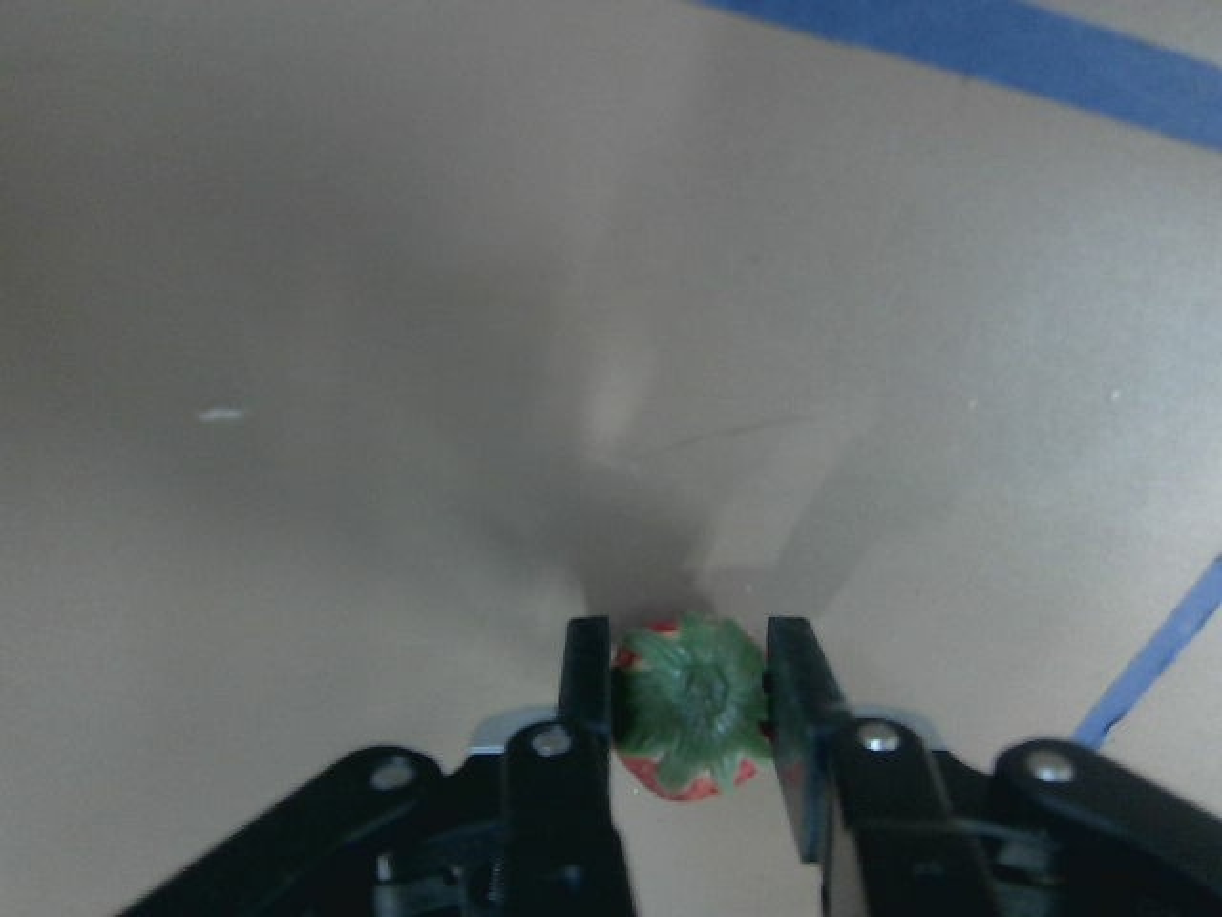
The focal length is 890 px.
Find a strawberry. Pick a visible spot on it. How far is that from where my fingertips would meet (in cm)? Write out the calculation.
Where the fingertips would meet: at (690, 673), depth ≈ 15.9 cm
Strawberry: at (692, 702), depth ≈ 14.9 cm
Ahead = object depth - fingertip depth = 14.9 - 15.9 = -1.0 cm
Right of the fingertips ≈ 0.0 cm
Down from the fingertips ≈ 0.2 cm
Total distance = √(ahead² + right² + down²) = √((-1.0)² + 0.0² + 0.2²) = 1.0 cm
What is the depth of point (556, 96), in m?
0.11
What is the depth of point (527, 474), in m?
0.14
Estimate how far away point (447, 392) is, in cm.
13.2
